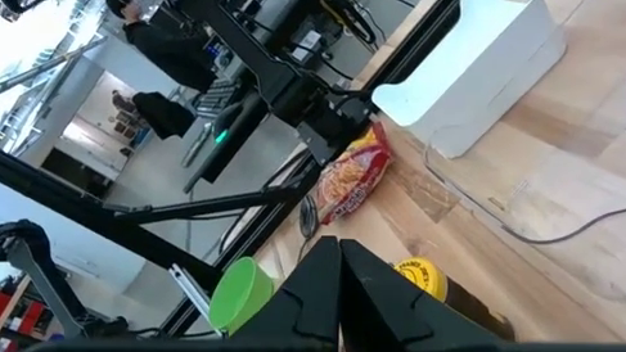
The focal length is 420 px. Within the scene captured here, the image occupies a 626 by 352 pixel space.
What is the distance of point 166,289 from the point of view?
350.4 centimetres

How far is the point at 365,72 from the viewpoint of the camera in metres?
0.832

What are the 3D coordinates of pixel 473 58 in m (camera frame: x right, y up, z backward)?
(0.165, 0.121, -0.435)

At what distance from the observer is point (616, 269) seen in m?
0.305

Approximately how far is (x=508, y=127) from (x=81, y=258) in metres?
4.462

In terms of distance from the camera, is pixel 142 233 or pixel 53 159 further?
pixel 53 159

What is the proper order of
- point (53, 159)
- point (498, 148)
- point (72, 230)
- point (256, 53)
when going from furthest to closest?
point (53, 159) > point (72, 230) > point (256, 53) > point (498, 148)

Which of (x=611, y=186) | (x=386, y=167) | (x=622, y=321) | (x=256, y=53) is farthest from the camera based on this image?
(x=256, y=53)

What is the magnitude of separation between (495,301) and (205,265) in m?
0.544

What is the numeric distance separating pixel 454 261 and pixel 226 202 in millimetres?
428

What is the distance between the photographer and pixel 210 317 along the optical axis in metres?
0.656

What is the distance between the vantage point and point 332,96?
738 mm

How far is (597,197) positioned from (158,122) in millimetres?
4252

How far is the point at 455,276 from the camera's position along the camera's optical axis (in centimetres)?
40.5

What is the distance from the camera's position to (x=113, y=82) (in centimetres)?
448.9

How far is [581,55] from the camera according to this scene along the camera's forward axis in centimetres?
44.4

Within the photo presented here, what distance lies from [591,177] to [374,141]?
0.962ft

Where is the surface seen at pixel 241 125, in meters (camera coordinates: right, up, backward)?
(-0.204, 0.143, -1.179)

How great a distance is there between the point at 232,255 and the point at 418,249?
456 mm

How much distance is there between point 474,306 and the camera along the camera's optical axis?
0.306 meters

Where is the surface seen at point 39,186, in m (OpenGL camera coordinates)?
(-0.418, -0.017, -0.620)

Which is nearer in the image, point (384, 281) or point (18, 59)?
point (384, 281)

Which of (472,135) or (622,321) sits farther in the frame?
(472,135)
